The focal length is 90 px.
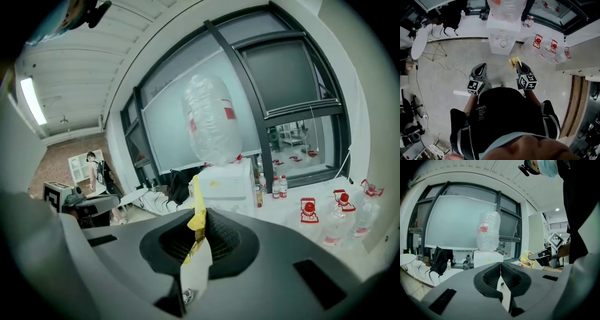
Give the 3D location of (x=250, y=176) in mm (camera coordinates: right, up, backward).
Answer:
(212, -68, -376)

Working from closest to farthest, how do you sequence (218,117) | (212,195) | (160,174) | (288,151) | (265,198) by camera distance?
1. (218,117)
2. (212,195)
3. (265,198)
4. (288,151)
5. (160,174)

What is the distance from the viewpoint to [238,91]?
825 mm

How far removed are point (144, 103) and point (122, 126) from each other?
1.128 meters

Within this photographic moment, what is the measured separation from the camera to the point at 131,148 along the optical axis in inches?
84.21

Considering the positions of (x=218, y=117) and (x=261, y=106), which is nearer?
(x=218, y=117)

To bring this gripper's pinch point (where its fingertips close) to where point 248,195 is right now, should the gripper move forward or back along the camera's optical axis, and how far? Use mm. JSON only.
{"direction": "forward", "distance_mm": 283}

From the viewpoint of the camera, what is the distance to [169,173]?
1712 mm

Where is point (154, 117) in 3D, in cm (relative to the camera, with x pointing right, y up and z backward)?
(-82.2, 77.5, -149.8)

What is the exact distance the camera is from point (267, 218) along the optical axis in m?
0.600

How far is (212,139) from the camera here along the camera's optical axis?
1.327 ft

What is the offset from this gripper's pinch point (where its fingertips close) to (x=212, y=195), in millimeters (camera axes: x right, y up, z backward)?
(70, -131, -376)

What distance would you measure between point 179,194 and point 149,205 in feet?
2.835

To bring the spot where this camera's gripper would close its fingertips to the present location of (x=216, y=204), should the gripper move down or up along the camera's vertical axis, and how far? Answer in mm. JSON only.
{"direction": "down", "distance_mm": 203}

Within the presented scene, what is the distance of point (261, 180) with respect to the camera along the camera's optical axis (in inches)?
33.70

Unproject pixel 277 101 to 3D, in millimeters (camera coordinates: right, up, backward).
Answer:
(724, 558, -655)

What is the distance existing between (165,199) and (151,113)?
61.82 inches

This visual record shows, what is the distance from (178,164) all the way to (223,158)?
1178 millimetres

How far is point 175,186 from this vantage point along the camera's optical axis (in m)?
1.328

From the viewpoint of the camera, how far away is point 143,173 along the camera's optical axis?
2.252 metres

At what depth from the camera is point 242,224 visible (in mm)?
62

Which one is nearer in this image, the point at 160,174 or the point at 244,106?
the point at 244,106

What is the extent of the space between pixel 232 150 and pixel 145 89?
213.0 cm

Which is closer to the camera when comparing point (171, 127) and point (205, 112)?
point (205, 112)

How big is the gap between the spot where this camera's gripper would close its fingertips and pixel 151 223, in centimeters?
5.4

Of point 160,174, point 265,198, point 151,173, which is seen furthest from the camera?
point 151,173

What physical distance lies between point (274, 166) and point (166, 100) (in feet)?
6.151
